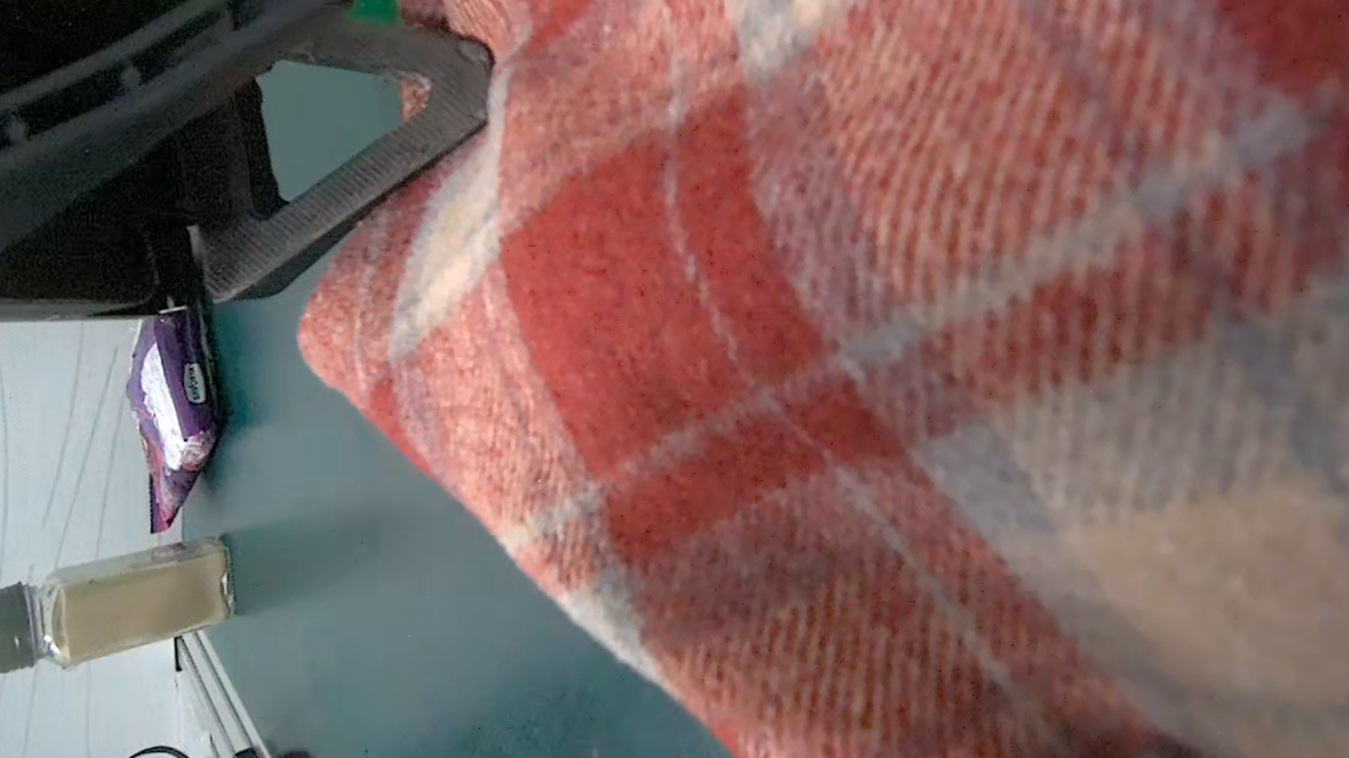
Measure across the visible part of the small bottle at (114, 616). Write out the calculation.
Physical span: about 4.8 cm
Opposite edges: (98, 561), (124, 650)
Span in pixels = sqrt((124 - 98)^2 + (650 - 561)^2) = 93 px
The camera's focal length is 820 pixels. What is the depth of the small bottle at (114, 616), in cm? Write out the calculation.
Distance = focal length * physical span / span in pixels = 820 * 4.8 / 93 = 42.3 cm
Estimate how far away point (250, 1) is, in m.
0.120
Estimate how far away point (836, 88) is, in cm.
10.3
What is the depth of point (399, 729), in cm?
29.2
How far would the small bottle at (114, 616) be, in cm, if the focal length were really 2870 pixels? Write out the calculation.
Distance = focal length * physical span / span in pixels = 2870 * 4.8 / 93 = 148.1 cm
